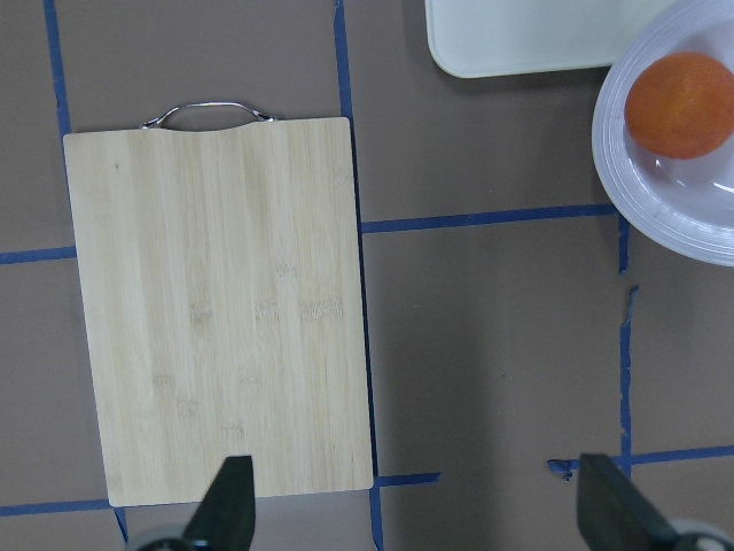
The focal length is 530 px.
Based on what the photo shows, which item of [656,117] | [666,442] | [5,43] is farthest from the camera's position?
[666,442]

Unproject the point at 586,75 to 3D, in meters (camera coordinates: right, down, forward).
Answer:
(0.185, -0.173, 0.454)

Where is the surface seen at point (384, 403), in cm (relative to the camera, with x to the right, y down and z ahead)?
(1.3, 11.5, 48.5)

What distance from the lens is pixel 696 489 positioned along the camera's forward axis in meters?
0.505

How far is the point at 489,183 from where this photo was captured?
0.463 meters

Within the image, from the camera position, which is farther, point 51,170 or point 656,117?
point 51,170

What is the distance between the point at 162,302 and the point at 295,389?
0.137 m

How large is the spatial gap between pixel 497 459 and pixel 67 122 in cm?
48.2

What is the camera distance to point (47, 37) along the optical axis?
43.9 cm

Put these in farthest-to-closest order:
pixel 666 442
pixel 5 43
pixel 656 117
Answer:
pixel 666 442 > pixel 5 43 > pixel 656 117

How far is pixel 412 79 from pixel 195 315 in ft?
0.895

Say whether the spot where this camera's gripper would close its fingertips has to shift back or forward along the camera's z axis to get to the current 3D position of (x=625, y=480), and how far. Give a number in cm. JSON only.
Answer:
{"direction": "back", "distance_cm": 3.1}

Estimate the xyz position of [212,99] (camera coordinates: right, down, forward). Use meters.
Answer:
(-0.133, -0.150, 0.448)

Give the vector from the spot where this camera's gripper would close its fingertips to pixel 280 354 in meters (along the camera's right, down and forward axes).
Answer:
(-0.091, 0.009, 0.303)

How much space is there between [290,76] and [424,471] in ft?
1.220

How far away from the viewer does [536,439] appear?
1.621 feet

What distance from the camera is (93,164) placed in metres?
0.440

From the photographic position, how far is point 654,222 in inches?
16.07

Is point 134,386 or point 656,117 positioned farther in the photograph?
point 134,386

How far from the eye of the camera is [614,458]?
1.635 feet

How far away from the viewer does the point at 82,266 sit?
0.450 meters

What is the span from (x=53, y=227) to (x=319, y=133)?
0.797ft

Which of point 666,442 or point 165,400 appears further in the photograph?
point 666,442

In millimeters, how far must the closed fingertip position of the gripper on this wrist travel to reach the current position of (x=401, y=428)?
339

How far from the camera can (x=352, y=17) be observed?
0.444 meters

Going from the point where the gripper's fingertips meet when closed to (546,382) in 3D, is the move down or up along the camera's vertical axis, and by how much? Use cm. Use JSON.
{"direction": "down", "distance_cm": 3.9}

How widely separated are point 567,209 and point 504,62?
13.7cm
